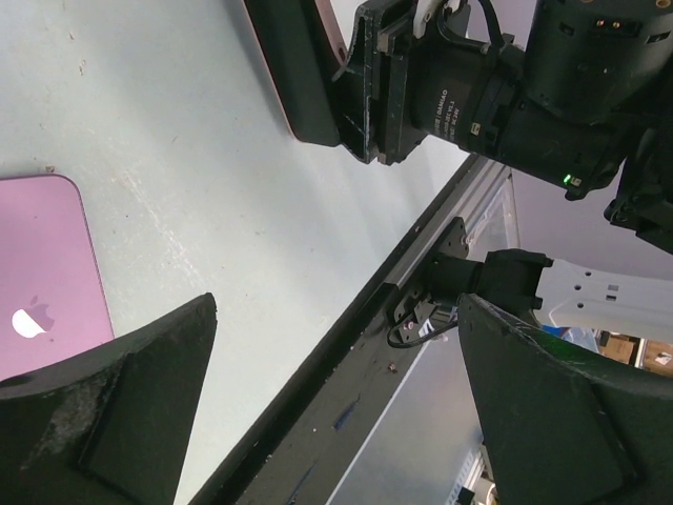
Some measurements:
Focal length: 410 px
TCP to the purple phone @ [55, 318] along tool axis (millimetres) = 35
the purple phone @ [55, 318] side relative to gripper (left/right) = left
